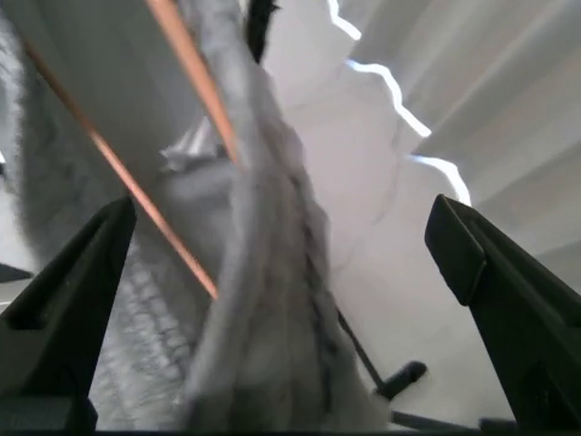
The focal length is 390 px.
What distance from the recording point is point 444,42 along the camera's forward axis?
114.4 cm

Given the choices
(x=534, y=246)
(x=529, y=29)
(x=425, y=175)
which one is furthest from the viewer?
(x=425, y=175)

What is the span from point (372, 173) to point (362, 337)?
19.90 inches

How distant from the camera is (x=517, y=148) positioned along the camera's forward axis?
109.4 cm

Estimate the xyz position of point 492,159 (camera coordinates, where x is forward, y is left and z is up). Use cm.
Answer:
(118.0, -57.3, 16.9)

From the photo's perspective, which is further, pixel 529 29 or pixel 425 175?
pixel 425 175

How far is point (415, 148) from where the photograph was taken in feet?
4.355

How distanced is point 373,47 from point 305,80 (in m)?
0.250

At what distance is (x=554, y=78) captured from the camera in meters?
0.943

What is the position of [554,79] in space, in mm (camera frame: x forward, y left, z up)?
(945, -597, 316)

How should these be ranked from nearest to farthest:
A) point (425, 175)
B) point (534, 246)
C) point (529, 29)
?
point (529, 29), point (534, 246), point (425, 175)

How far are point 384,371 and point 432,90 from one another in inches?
33.18

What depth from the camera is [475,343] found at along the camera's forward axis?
1.145m

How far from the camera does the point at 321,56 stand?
54.95 inches

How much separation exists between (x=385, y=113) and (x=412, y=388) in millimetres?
864

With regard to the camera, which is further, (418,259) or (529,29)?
(418,259)

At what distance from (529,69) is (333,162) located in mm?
541

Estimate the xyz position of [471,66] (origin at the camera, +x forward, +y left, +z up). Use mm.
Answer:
(1106, -485, 412)

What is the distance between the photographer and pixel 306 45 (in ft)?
4.586

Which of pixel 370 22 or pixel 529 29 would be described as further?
pixel 370 22

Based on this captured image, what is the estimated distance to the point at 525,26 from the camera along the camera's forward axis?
0.947 metres

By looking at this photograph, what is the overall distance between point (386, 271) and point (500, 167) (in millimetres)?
434

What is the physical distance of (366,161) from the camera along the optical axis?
1.283 m
